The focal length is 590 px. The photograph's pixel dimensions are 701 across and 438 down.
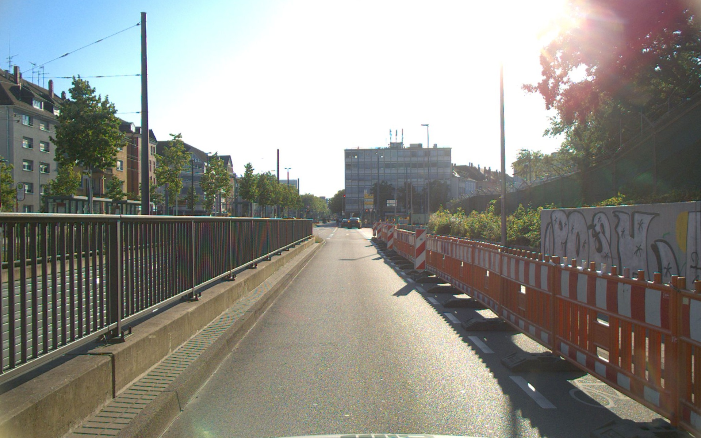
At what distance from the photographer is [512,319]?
7897 mm

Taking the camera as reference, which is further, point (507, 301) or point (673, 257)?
point (673, 257)

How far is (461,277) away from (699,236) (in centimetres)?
453

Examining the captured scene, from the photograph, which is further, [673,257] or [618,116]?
[618,116]

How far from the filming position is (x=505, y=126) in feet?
60.6

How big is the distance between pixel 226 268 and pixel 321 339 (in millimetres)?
2765

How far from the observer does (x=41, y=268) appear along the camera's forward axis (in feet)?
12.2

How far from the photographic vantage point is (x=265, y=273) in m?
12.6

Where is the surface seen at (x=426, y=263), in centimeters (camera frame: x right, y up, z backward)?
(185, -120, -1553)

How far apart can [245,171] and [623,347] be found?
151ft

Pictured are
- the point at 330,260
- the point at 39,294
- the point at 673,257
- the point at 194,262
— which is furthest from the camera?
the point at 330,260

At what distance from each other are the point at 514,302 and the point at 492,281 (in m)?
1.40

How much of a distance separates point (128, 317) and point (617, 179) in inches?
543

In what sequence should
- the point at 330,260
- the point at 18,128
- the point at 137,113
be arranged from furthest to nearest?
the point at 18,128 > the point at 137,113 > the point at 330,260

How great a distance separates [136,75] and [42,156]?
62863mm

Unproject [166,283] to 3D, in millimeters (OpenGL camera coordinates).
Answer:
(-2006, -686, -6239)

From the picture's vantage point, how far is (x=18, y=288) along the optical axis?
11.4ft

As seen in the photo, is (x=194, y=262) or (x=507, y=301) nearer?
(x=194, y=262)

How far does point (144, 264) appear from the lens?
5.59m

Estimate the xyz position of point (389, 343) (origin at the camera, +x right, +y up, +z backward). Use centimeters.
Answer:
(41, -151, -732)

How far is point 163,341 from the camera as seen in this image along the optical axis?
5513mm

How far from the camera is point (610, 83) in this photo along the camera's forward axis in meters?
24.4

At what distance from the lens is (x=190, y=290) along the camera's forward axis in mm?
7103
